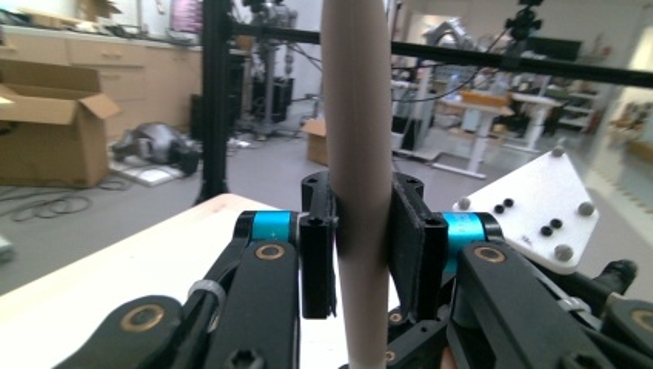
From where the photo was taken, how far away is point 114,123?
2527 millimetres

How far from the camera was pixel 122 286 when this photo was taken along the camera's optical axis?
415mm

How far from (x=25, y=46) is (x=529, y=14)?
2577 millimetres

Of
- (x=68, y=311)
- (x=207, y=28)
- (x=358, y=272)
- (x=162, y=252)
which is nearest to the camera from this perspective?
(x=358, y=272)

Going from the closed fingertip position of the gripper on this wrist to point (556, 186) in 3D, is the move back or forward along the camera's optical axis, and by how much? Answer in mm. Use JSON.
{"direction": "forward", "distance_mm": 52}

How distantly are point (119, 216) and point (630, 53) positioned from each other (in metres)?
5.646

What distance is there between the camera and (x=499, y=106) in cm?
305.0

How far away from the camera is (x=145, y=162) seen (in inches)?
92.02

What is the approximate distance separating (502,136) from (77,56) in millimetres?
4762

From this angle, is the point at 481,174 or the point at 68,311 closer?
the point at 68,311

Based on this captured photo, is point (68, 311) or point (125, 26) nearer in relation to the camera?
point (68, 311)

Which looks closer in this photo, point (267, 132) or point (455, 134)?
point (267, 132)

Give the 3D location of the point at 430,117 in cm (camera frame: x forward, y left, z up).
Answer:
(363.7, -113.0, 73.0)

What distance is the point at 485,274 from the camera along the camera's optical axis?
0.210 feet

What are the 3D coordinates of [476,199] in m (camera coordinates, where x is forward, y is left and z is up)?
(0.177, -0.079, -0.008)

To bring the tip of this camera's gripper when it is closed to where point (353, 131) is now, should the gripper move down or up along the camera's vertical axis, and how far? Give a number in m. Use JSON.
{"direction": "up", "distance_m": 0.021}

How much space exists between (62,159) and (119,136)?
2.177ft

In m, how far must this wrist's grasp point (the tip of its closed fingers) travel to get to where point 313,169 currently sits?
2.729

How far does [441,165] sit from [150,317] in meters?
3.630

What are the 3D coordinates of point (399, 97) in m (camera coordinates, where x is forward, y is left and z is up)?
(3.709, -0.810, 0.966)

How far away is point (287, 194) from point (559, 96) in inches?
173.59

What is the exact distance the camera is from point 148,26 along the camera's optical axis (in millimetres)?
2971

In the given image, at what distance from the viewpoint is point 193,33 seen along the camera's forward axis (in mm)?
3313

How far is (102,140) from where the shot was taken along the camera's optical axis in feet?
6.813

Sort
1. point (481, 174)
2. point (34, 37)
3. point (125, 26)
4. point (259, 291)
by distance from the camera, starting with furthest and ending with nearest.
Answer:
point (481, 174) > point (125, 26) > point (34, 37) > point (259, 291)

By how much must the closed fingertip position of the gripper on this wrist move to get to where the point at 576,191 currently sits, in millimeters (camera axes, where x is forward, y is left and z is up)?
(46, -110, 4)

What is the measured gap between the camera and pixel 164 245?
19.96 inches
